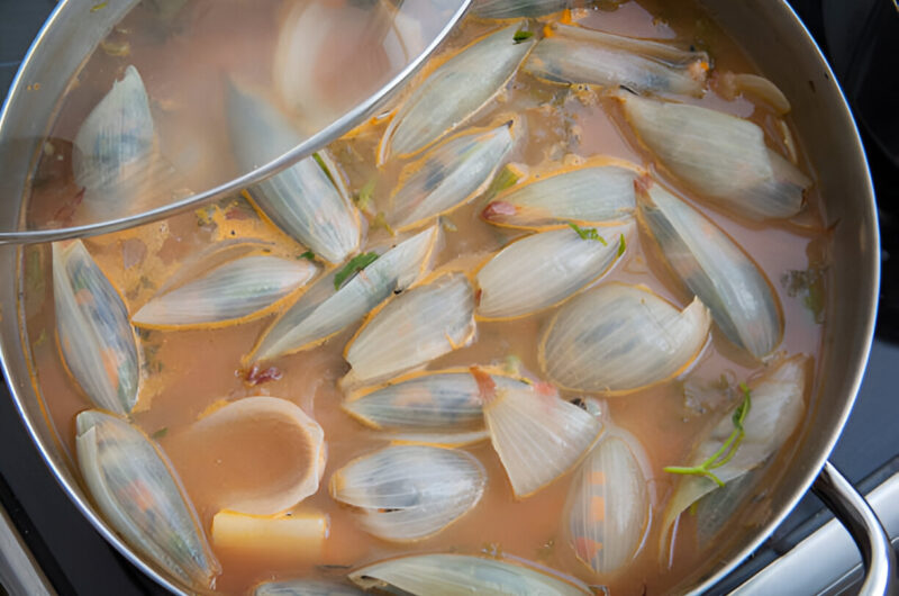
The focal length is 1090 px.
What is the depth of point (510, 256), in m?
0.342
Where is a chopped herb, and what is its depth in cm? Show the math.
Position in the image: (725, 445)
Edge pixels: (698, 475), (751, 396)
Apparent size = √((751 - 698)² + (475 - 396)²) = 95 px
Real size ≈ 2.9 cm
Distance from the camera = focal length · real size / apparent size = 1090 · 2.9 / 95 = 33.3 cm
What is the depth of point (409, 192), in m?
0.353
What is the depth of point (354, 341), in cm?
34.1
